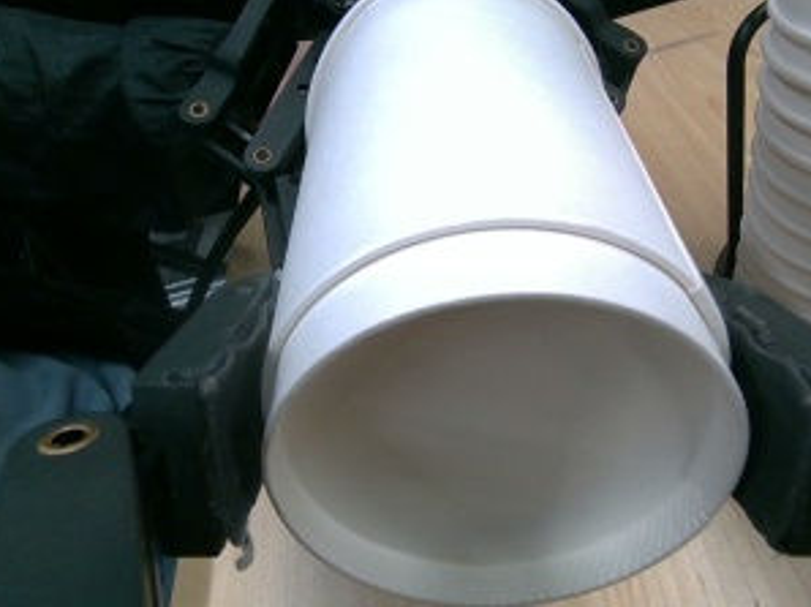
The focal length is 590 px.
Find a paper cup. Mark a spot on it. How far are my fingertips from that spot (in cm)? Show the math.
Where the fingertips would meet: at (478, 314), depth ≈ 11.2 cm
Paper cup: at (507, 436), depth ≈ 8.0 cm
Forward = object depth − fingertip depth = 8.0 − 11.2 = -3.2 cm
Right of the fingertips ≈ 0.1 cm
Down from the fingertips ≈ 1.5 cm
Straight-line distance = √(forward² + right² + down²) = √((-3.2)² + 0.1² + 1.5²) = 3.5 cm
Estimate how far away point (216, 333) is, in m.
0.078
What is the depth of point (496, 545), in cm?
8.6
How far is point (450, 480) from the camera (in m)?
0.084
